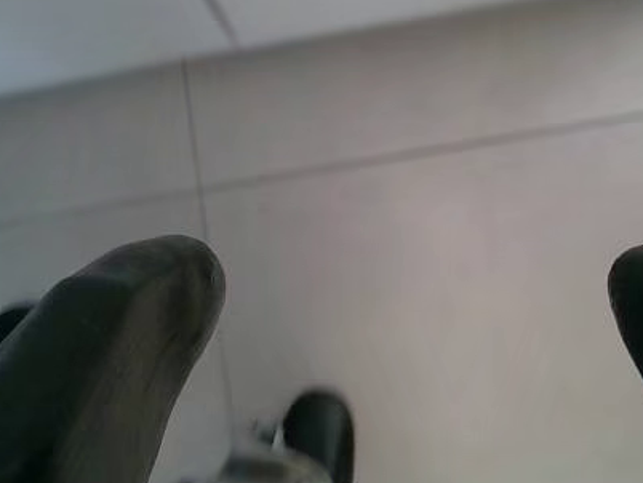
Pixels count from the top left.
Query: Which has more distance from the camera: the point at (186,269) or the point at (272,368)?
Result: point at (272,368)
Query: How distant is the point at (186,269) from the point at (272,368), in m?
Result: 0.551
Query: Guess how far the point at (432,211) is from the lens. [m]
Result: 0.608
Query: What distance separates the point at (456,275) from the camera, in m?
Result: 0.605
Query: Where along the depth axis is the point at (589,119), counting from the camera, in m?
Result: 0.597
